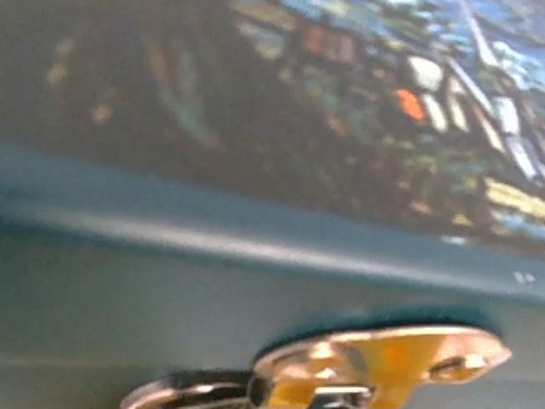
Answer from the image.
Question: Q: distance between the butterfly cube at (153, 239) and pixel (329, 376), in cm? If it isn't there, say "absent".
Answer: absent

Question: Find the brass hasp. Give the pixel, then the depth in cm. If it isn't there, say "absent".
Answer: (374, 363), 6.0 centimetres

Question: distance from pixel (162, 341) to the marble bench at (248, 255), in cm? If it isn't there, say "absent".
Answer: absent

